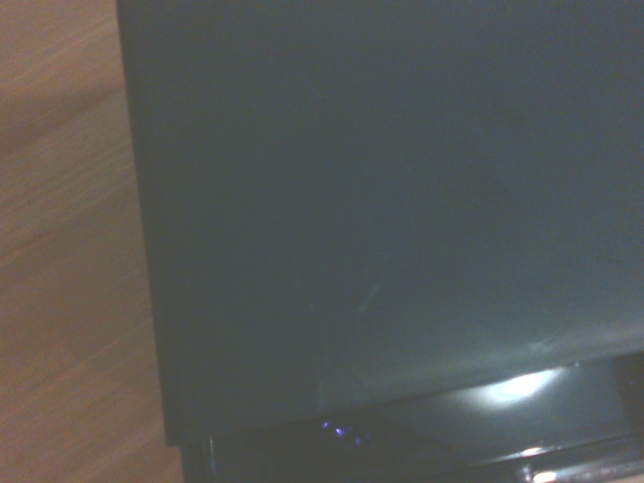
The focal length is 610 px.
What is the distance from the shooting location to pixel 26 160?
0.976ft

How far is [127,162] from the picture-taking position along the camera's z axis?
303 mm

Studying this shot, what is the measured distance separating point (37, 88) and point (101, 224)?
0.262 ft

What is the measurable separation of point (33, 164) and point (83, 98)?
42 millimetres

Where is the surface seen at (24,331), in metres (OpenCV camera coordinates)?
(-0.132, 0.037, 0.276)

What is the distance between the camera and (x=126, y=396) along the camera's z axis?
0.897ft

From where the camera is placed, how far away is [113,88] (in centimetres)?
31.3

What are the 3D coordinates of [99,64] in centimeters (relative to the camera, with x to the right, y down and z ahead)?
(-11.3, -9.5, 31.6)

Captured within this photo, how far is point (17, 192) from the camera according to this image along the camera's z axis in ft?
0.960

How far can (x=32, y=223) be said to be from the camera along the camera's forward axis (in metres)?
0.290

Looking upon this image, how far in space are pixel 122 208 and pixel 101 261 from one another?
0.027 metres

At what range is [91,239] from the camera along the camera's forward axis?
291mm

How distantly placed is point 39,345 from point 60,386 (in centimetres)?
2.1

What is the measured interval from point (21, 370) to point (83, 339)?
0.028m

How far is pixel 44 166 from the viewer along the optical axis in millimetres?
298

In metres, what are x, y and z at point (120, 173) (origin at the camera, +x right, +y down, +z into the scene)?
(-0.098, -0.037, 0.301)

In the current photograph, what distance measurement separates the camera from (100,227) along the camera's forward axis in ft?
0.961

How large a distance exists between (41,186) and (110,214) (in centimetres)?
3.5
